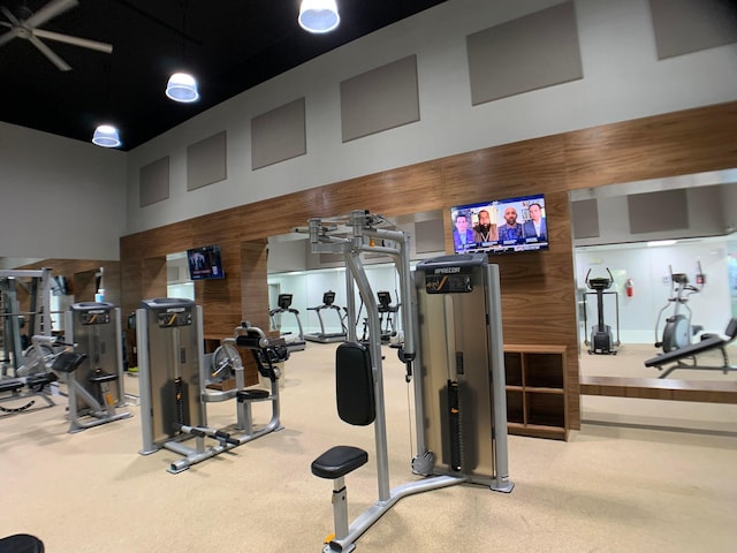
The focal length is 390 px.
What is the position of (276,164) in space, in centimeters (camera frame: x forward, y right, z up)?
(650, -152, 187)

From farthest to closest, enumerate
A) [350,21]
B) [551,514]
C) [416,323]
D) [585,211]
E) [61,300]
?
[61,300]
[585,211]
[350,21]
[416,323]
[551,514]

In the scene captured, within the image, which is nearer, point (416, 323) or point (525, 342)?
point (416, 323)

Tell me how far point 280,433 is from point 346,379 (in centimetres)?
235

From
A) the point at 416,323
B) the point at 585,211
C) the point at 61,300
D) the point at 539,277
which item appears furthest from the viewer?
the point at 61,300

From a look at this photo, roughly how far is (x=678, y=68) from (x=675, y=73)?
0.05m

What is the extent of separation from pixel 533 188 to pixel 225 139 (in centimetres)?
554

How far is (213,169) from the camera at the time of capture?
7352 millimetres

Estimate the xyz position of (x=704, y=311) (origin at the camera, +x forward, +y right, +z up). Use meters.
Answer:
(8.48, 7.29, -0.76)

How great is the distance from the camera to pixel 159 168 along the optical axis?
27.4 feet

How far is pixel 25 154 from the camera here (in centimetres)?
769

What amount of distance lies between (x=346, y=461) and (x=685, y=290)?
9337 mm

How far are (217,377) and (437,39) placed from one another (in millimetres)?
5067

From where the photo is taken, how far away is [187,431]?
396 cm

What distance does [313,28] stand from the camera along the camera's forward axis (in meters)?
3.74

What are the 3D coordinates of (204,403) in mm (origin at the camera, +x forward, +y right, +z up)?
(4539, -1908, -1479)

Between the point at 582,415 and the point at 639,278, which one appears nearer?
the point at 582,415

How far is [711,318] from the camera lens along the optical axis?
27.6 ft

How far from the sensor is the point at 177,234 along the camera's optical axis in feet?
25.8

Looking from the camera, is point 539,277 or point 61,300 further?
point 61,300

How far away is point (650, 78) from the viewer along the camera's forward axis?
3.87 meters

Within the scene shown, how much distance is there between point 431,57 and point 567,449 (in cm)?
477

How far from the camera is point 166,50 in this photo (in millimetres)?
5578
